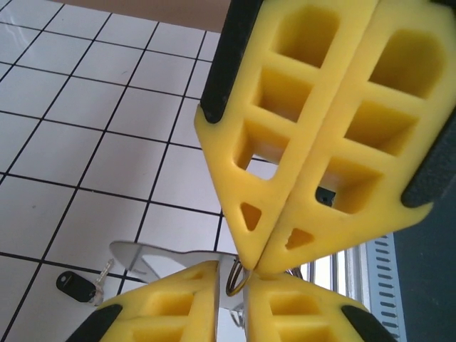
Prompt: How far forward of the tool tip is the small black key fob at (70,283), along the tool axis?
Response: 16.1 cm from the fingertips.

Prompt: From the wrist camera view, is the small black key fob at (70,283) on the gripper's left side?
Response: yes

